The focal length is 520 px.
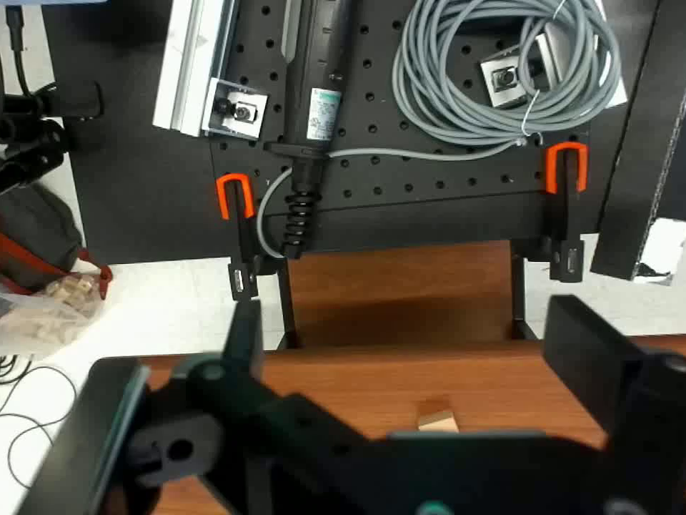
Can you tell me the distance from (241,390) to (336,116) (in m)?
0.347

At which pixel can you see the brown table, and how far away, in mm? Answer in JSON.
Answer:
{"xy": [353, 380], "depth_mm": 467}

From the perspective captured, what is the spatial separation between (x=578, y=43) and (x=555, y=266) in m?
0.172

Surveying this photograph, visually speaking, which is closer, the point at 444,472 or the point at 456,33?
the point at 444,472

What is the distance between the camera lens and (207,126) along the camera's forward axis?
0.432 m

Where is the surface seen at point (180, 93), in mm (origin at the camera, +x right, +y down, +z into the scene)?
(-135, -136, 429)

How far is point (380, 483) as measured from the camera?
0.243 feet

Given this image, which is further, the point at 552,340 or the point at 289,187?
the point at 289,187

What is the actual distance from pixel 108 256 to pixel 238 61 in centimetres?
22.9

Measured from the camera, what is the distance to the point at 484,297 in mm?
688

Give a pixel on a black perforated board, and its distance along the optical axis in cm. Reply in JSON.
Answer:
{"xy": [452, 218], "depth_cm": 45.4}

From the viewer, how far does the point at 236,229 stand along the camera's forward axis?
45.8cm

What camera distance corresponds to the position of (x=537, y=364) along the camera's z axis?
1.467 feet

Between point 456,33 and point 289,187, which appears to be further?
point 289,187

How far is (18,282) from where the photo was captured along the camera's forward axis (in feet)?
4.216

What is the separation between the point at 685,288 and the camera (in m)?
1.212

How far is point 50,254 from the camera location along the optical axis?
1.314 m

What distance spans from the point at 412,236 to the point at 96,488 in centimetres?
39.9

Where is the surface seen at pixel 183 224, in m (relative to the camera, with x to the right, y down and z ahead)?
(-0.151, -0.031, 0.489)
